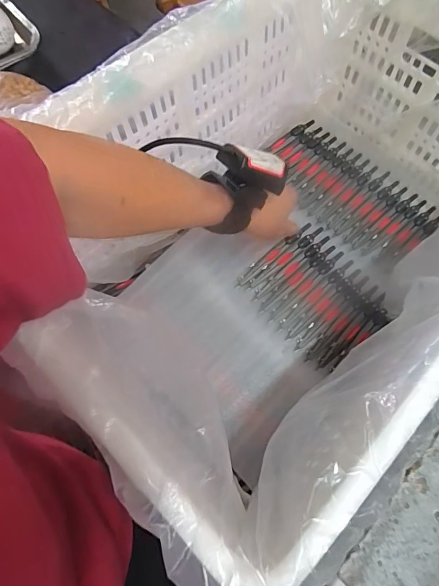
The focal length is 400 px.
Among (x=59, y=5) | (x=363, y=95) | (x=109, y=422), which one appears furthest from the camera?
(x=59, y=5)

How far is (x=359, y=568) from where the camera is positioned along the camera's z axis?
0.278 m

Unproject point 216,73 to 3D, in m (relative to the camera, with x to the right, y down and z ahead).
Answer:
(0.000, -0.228, 0.410)

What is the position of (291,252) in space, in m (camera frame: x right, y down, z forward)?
(0.097, -0.054, 0.514)

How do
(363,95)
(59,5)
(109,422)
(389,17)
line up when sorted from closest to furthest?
1. (109,422)
2. (389,17)
3. (363,95)
4. (59,5)

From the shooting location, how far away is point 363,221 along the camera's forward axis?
0.530 meters

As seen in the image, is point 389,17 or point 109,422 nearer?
point 109,422

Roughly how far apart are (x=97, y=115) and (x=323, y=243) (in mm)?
313

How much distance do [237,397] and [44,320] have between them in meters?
0.250

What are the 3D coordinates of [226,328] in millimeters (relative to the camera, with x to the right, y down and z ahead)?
(12, 41, 480)

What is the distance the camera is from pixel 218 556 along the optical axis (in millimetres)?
200

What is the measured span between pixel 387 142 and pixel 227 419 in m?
0.416

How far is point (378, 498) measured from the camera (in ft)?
0.696

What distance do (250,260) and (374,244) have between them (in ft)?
0.547

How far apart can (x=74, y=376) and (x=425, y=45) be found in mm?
463

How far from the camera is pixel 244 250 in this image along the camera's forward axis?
1.712 feet

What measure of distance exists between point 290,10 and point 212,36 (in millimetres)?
135

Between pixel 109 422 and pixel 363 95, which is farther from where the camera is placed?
pixel 363 95

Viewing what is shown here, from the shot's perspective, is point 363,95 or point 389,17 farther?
point 363,95

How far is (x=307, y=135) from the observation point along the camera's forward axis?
0.579 metres

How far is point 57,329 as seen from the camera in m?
0.254

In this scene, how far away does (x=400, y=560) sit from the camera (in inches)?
11.01

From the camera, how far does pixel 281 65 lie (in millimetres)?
478
